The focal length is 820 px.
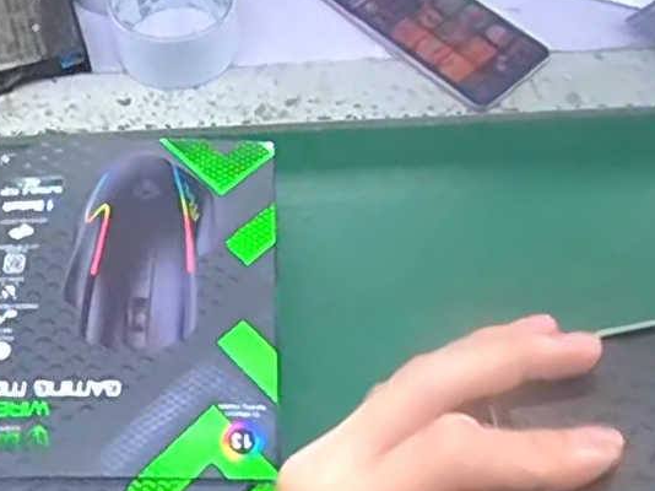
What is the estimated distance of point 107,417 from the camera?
1.198 ft

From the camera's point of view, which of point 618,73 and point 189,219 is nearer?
point 189,219

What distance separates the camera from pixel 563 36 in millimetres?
564

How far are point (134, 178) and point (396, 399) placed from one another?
23.9 centimetres

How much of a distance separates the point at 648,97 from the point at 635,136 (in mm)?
29

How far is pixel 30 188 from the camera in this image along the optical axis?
1.389ft

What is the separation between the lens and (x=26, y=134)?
0.51 metres

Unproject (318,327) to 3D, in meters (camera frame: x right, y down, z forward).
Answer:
(-0.006, 0.046, 0.467)

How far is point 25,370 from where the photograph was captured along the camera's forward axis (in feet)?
1.22

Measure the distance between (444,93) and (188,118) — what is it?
0.543ft

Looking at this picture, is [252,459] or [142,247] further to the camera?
[142,247]

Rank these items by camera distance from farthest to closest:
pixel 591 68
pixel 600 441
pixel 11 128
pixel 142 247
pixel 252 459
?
pixel 591 68 → pixel 11 128 → pixel 142 247 → pixel 252 459 → pixel 600 441

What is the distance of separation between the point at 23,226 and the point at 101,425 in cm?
11.4

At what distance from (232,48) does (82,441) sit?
28.5 centimetres

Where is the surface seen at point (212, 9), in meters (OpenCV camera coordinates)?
(-0.080, -0.164, 0.560)

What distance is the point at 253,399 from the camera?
0.38 meters

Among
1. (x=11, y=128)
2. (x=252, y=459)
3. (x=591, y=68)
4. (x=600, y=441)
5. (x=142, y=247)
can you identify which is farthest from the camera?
(x=591, y=68)

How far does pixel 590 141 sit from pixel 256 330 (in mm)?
269

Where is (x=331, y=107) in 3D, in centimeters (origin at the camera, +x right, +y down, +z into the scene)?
(0.3, -9.0, 53.2)

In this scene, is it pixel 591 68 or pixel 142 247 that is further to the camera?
pixel 591 68

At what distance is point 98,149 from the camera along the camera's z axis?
17.41 inches

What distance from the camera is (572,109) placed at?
0.54 m

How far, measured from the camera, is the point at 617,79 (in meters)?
0.56
